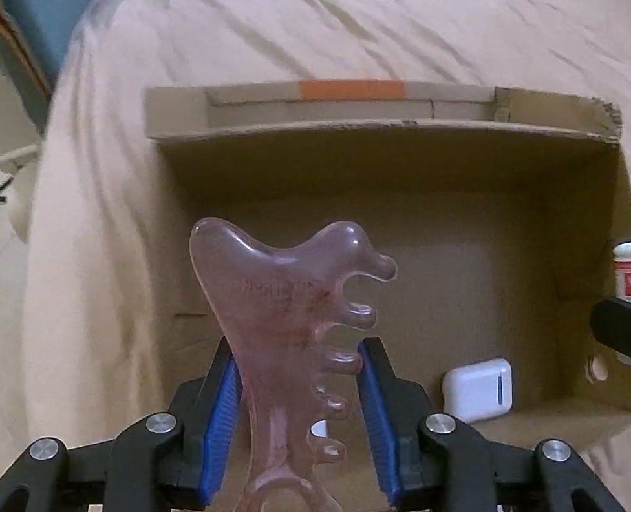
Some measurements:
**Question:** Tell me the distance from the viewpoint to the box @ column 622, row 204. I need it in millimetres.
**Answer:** It's about 202 mm away.

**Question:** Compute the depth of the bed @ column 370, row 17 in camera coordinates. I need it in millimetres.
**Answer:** Maybe 490 mm.

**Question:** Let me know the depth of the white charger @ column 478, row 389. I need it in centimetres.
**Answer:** 25.2 cm or so.

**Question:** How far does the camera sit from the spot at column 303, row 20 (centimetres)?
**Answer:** Its depth is about 48.7 cm.

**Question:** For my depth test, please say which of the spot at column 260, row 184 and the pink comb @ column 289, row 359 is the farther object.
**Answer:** The spot at column 260, row 184 is further.

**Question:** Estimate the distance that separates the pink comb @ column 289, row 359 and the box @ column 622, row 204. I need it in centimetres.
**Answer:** Roughly 23.7 cm in a straight line.

